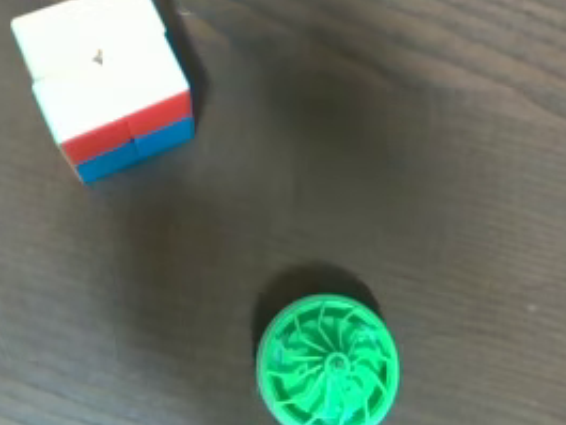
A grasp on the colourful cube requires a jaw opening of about 5 cm.
